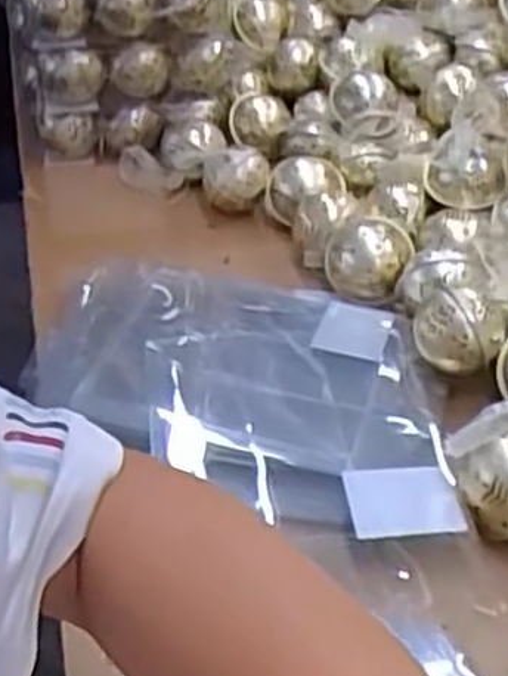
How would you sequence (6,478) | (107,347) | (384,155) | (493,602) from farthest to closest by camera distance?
(384,155), (107,347), (493,602), (6,478)

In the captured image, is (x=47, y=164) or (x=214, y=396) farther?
(x=47, y=164)

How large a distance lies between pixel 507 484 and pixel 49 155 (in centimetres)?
56.6

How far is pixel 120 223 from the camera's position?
2.805 feet

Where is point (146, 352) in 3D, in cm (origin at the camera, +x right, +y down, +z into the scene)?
(-7.1, 0.9, 67.3)

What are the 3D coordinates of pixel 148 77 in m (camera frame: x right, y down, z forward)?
(-0.093, -0.230, 0.874)

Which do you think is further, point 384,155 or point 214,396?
point 384,155

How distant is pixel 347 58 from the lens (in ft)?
2.904

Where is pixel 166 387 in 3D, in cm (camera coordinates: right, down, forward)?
(-5.7, 3.2, 65.8)

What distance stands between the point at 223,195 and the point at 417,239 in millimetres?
175

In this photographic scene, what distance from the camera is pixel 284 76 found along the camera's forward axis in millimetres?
928

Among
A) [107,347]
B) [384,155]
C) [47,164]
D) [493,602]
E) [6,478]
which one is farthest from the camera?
[47,164]

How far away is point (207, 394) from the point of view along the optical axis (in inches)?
25.41

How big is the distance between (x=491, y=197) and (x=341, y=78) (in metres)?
0.202

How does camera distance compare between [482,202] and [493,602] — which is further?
[482,202]

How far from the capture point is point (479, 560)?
54.5 centimetres

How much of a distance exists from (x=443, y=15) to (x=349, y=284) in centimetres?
31.6

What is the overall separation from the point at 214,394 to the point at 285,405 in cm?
5.1

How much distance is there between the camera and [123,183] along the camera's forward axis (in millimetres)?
877

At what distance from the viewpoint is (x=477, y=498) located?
0.538 metres

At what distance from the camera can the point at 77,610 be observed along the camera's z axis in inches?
13.96

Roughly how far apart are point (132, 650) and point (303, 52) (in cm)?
70.1

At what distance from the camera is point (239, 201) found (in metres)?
0.820
